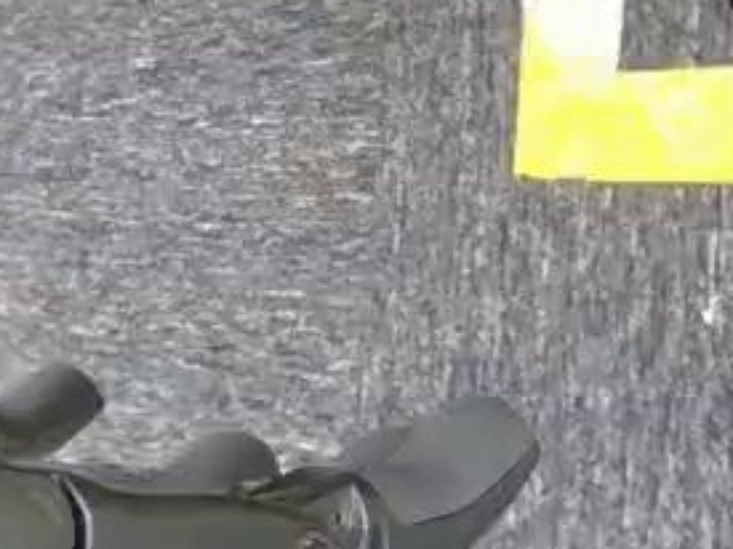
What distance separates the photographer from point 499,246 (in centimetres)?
64.8

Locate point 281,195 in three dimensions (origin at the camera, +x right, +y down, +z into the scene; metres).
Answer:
(-0.056, -0.051, 0.740)

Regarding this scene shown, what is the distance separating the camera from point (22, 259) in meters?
0.882

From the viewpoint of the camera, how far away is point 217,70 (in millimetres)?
779

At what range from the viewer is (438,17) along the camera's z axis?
679 mm

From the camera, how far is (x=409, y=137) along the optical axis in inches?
26.99

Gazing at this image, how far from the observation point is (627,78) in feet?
2.000

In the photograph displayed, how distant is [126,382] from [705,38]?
446 mm

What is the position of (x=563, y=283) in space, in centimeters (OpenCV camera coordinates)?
(10.0, 0.3, 62.5)

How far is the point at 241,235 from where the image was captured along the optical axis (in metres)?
0.758

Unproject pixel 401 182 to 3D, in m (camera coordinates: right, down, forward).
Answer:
(0.018, -0.055, 0.687)

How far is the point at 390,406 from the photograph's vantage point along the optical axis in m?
0.683

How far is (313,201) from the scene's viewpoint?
725mm

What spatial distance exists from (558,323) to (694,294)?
7.3 centimetres
